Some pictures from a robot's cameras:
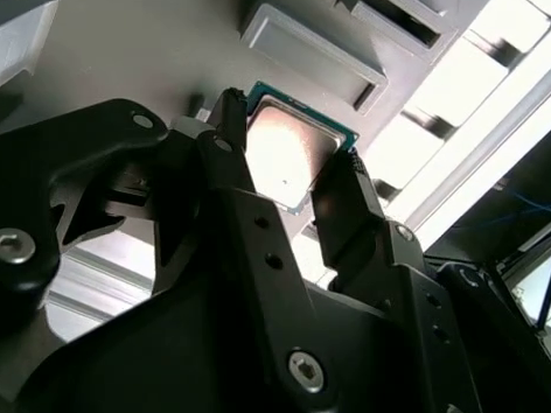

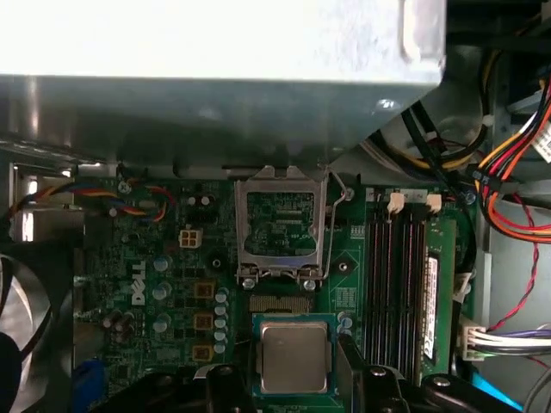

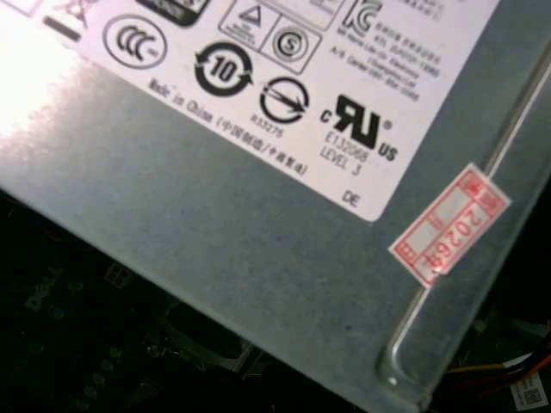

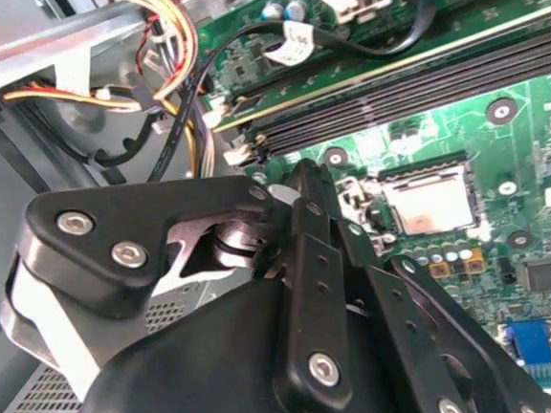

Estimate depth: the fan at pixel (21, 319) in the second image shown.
13.3 centimetres.
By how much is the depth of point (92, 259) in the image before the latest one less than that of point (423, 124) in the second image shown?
3.1 centimetres.
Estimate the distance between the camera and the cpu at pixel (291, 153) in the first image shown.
15.4 centimetres.
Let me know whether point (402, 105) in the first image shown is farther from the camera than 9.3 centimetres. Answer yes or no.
Yes.
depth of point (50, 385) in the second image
14.6 centimetres.
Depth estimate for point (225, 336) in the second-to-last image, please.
17.6 centimetres.
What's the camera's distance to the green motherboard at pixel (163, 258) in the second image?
20.0 centimetres.
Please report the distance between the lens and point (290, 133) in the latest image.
18.3 centimetres.
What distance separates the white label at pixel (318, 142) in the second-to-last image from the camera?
4.1 centimetres.
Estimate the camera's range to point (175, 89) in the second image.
6.8 centimetres.
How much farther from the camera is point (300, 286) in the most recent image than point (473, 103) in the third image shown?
3.8 centimetres.
